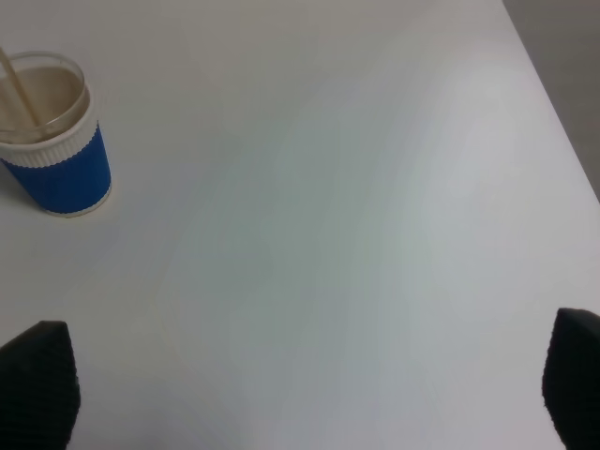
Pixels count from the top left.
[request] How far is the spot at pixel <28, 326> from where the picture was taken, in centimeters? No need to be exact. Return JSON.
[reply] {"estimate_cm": 36}
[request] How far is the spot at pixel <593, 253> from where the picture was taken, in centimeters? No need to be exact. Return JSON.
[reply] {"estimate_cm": 41}
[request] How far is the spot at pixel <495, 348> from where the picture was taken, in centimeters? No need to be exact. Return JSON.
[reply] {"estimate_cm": 36}
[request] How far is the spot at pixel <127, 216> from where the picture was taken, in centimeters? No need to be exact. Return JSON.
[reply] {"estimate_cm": 42}
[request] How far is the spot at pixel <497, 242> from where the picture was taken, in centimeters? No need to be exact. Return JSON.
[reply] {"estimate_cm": 41}
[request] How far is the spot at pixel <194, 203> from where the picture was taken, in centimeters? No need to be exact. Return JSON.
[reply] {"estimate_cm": 43}
